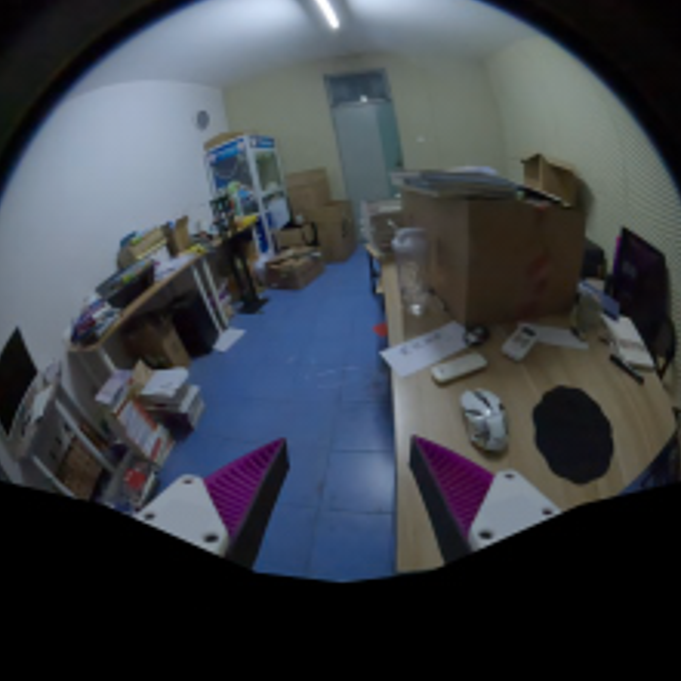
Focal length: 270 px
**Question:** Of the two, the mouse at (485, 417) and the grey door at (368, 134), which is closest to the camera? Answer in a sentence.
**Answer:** The mouse at (485, 417) and the grey door at (368, 134) differ in depth, and the closer of them is the mouse.

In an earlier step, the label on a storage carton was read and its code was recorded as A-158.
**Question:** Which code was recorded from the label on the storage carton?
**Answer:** The code recorded from the label was A-158.

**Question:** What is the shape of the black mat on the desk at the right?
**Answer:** The black mat is roughly round with an uneven edge.

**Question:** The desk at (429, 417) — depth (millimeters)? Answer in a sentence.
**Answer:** Judging by eye, the desk at (429, 417) is 429 millimeters from the camera.

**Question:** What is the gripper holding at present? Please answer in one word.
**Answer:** Nothing

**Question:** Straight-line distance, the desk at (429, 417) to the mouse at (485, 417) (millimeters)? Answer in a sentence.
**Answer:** The segment joining the desk at (429, 417) and the mouse at (485, 417) has a length of 100 millimeters.

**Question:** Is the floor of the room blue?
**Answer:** Yes, it is blue.

